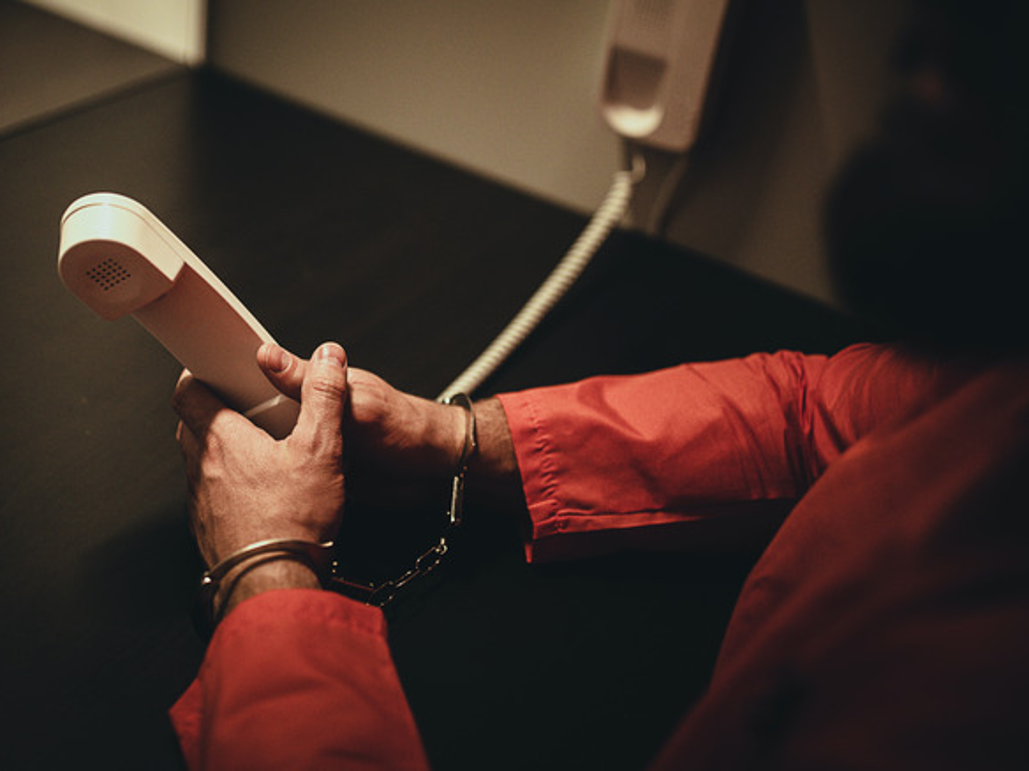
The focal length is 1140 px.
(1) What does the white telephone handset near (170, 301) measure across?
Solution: 47 millimetres.
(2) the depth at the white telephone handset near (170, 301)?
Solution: 637 millimetres.
